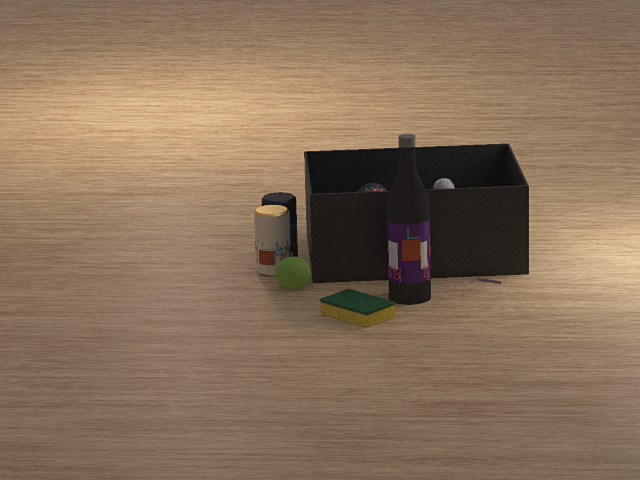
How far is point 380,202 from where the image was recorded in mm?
4177

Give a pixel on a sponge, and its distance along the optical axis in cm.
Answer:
(357,308), 398.7 cm

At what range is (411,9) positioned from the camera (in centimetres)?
652.6

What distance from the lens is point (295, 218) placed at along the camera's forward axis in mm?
4331

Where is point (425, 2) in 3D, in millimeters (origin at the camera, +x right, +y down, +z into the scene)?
(304, -685, 6614)

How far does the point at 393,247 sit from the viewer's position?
4068mm

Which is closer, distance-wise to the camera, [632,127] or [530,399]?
[530,399]

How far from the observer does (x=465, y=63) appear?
5.866m

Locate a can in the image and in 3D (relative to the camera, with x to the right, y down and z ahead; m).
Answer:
(271, 238), at (-0.090, -0.003, 4.234)

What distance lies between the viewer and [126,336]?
156.34 inches

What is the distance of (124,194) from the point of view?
4811mm

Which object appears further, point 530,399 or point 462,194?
point 462,194

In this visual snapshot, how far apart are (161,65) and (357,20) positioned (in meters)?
0.710

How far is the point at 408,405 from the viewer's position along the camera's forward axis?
11.895ft

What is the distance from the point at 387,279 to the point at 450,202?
18.6 centimetres

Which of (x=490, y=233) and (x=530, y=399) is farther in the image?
(x=490, y=233)

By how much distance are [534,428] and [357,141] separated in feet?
5.710

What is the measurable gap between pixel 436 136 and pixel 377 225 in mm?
1030

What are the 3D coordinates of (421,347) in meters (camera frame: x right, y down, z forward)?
(0.172, 0.182, 3.876)
